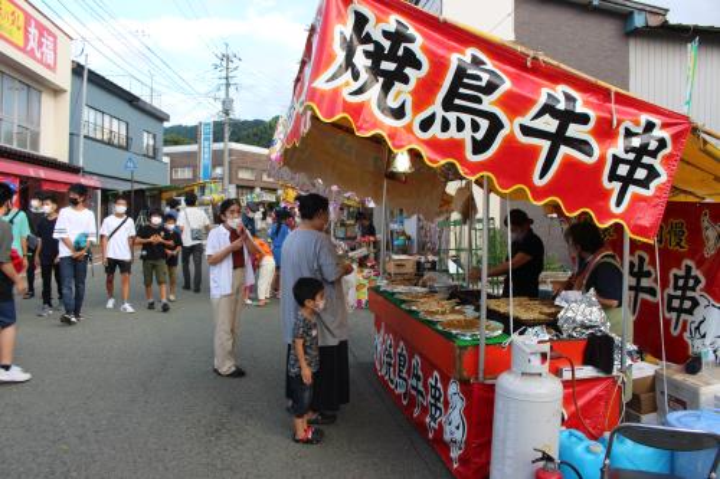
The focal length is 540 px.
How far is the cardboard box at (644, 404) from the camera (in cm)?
432.4
